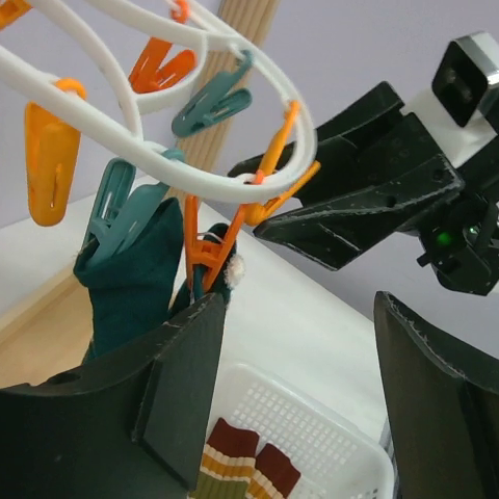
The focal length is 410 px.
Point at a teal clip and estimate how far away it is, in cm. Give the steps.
Pixel: (121, 215)
Edge pixels: (94, 205), (140, 233)
Size in the image = sqrt((140 - 94)^2 + (233 - 205)^2) = 54 px
True size ≈ 2.4 cm
Distance from the camera = focal length * true size / size in the image = 410 * 2.4 / 54 = 18.2 cm
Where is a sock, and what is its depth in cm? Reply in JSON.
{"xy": [228, 462], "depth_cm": 51.9}
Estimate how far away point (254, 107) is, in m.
0.88
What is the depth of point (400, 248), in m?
0.87
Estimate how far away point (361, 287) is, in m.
0.95
